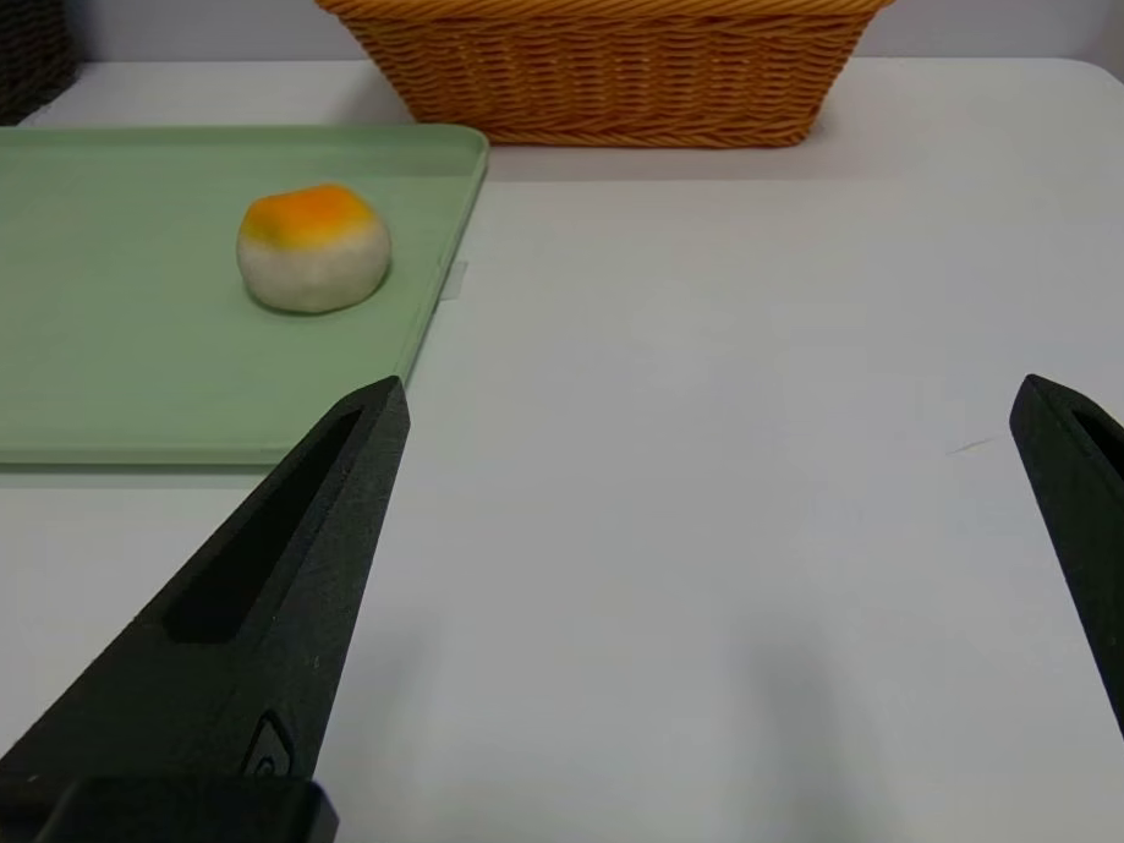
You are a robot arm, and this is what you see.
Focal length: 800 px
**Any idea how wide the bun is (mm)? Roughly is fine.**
61 millimetres

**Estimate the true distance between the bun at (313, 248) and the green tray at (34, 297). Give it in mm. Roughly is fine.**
137 millimetres

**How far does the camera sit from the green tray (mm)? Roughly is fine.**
342 millimetres

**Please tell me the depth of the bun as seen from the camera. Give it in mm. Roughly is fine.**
314 millimetres

